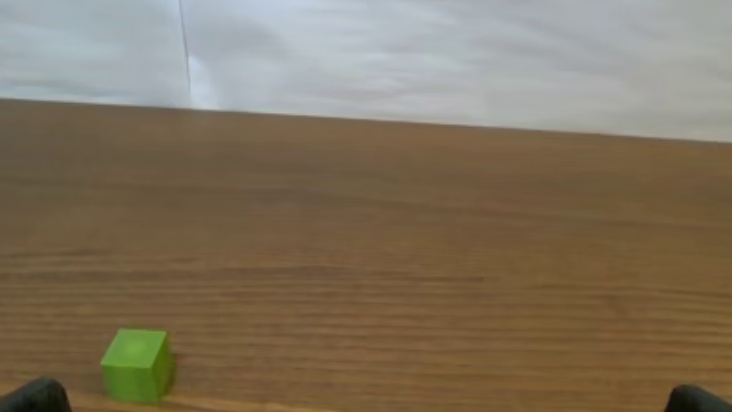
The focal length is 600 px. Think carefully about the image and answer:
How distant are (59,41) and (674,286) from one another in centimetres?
62.4

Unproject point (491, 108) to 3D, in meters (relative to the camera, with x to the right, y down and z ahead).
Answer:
(0.133, -0.103, 0.644)

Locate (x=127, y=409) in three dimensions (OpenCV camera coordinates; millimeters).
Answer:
(-124, 105, 305)

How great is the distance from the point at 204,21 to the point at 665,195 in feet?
1.547

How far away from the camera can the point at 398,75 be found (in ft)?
2.072

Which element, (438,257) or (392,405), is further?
(438,257)

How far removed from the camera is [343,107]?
25.73 inches

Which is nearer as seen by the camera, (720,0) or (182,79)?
(720,0)

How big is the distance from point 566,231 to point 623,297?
0.278 ft

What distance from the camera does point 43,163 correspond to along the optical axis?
54.0 cm

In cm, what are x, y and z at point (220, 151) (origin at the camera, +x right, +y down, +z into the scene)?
(-13.9, -5.2, 57.7)

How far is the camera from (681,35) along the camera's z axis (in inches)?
23.24

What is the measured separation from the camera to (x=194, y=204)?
0.491m

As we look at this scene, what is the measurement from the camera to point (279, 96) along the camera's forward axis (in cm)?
65.0

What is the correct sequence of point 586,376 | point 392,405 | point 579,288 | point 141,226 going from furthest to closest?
point 141,226 → point 579,288 → point 586,376 → point 392,405

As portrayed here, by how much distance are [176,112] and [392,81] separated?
235mm

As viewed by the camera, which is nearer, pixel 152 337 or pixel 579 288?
pixel 152 337

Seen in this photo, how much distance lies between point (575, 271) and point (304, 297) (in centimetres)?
19.3

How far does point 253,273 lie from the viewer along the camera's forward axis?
1.353 feet

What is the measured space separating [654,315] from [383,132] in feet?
1.075

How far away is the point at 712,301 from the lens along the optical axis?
15.85 inches

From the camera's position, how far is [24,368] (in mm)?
326

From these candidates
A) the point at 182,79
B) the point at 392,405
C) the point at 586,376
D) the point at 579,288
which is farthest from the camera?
the point at 182,79
